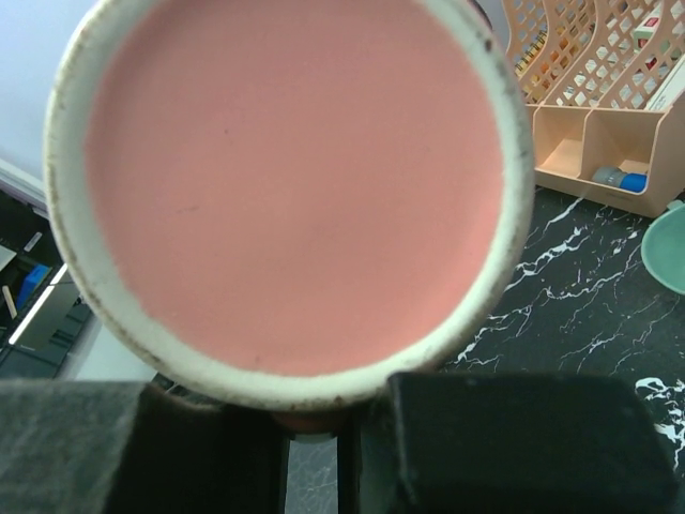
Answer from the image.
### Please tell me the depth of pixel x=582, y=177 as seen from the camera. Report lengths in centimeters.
About 48 centimeters.

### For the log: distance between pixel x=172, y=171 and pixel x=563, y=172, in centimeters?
Roughly 57 centimeters.

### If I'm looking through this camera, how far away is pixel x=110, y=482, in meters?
Roughly 0.03 meters from the viewpoint.

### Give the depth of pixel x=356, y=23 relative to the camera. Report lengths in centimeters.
Its depth is about 7 centimeters.

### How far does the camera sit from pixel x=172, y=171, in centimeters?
I'd estimate 7 centimeters.

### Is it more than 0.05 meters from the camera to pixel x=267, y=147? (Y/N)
Y.

